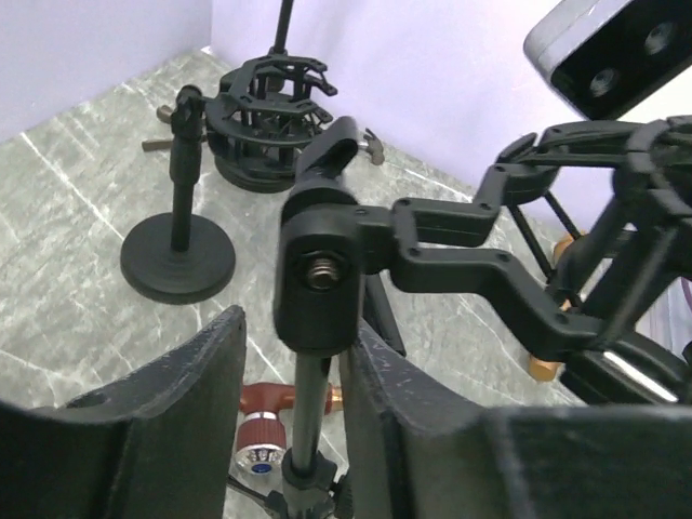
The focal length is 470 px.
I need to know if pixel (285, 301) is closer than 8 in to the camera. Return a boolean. true
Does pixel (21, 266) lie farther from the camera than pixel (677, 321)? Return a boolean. false
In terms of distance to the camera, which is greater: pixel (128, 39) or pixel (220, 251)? pixel (128, 39)
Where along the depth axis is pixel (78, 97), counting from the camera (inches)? roughly 22.0 in
